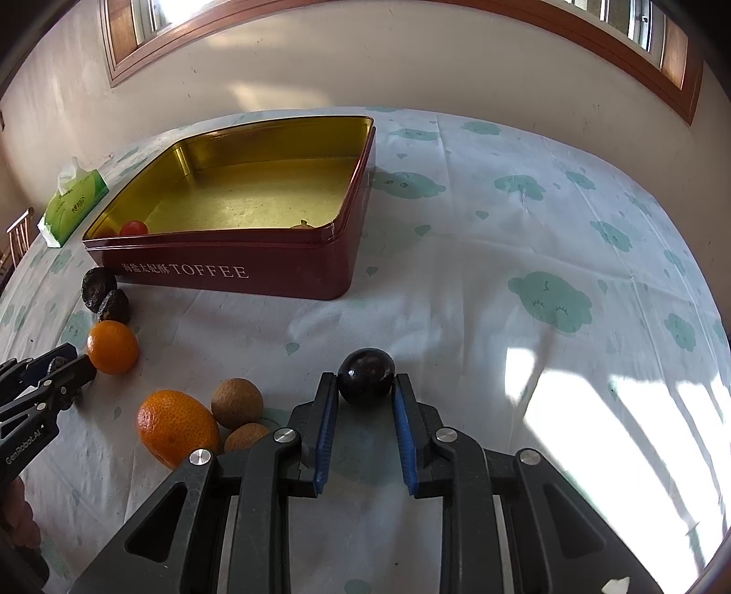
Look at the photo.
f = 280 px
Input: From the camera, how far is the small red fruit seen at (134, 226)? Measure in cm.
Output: approximately 17.9 centimeters
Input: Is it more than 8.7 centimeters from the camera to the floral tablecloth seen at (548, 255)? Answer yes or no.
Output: yes
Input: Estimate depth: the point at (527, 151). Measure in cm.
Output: approximately 29.6 centimeters
